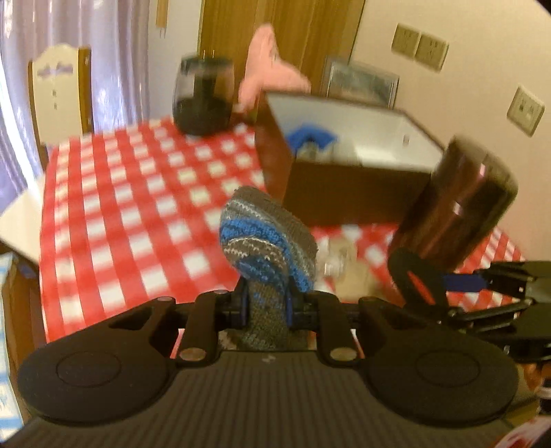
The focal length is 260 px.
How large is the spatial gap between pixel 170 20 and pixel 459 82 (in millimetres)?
861

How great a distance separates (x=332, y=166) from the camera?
286 mm

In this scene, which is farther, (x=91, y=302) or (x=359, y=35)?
(x=359, y=35)

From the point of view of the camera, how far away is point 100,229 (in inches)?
11.73

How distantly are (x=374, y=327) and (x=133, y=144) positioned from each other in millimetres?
521

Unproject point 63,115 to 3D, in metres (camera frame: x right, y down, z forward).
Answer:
(-0.739, -0.371, 0.650)

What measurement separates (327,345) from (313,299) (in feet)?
0.123

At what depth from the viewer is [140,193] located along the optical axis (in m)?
0.361

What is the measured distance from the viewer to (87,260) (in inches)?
10.31

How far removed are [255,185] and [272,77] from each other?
253 millimetres

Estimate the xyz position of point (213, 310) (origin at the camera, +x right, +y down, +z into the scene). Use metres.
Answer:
(-0.020, 0.033, 0.087)

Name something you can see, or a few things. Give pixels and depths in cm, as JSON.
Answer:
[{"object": "striped knitted sock", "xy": [269, 237], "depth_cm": 15.1}, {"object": "canister", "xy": [458, 213], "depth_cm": 22.9}, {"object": "brown box", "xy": [344, 193], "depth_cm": 32.2}, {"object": "checked tablecloth", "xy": [121, 213], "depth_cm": 32.6}]

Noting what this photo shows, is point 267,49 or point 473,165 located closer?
point 473,165

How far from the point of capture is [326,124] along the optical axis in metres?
0.513

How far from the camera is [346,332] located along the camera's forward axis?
2.78 inches

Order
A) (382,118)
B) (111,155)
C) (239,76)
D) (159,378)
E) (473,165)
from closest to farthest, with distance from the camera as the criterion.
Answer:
(159,378) → (473,165) → (111,155) → (382,118) → (239,76)

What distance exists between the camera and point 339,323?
0.076 m

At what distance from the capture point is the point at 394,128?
535mm
